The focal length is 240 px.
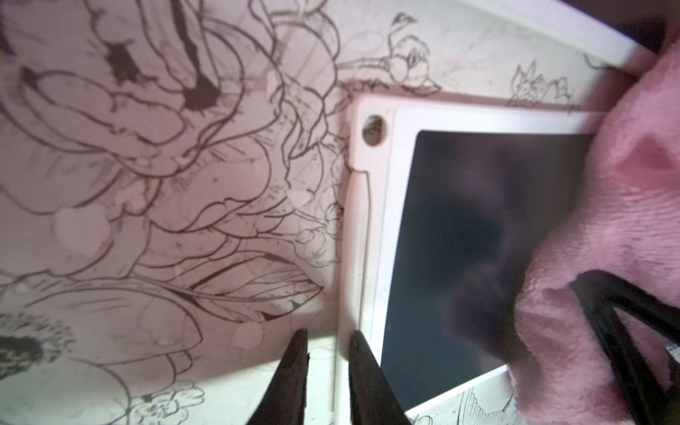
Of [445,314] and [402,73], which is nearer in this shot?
[402,73]

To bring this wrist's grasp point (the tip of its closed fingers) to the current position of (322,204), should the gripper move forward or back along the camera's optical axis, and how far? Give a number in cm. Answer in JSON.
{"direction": "back", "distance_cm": 2.1}

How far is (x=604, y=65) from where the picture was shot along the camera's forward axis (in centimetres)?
8.9

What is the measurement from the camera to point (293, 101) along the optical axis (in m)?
0.062

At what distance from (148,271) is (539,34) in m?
0.137

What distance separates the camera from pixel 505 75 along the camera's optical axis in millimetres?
78

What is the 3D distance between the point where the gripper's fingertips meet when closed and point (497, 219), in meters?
0.084

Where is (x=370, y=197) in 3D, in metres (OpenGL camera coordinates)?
(0.013, 0.003, -0.076)

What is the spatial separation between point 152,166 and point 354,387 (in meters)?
0.083

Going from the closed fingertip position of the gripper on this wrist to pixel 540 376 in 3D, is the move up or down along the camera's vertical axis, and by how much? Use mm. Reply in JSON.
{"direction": "down", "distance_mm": 30}

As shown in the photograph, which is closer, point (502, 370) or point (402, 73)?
point (402, 73)

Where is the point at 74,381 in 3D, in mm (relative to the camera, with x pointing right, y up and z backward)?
(-75, -48, -70)

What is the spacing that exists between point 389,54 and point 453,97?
0.084ft

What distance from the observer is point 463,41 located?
7.0 centimetres

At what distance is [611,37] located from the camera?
8.4 cm

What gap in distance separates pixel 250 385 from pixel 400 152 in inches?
3.83

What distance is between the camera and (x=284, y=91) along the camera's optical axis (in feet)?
0.200

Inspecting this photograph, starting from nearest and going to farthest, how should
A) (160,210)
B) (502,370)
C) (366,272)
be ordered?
(160,210)
(366,272)
(502,370)

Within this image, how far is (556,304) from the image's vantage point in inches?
4.38

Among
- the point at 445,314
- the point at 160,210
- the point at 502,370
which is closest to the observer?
the point at 160,210

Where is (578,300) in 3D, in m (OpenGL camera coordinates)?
(0.115, -0.040, -0.109)

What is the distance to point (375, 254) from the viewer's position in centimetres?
8.5

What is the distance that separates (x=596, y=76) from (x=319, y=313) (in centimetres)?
13.4

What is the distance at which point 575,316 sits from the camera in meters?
0.109

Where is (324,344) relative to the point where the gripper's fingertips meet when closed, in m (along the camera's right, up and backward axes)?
(-0.002, -0.001, -0.001)
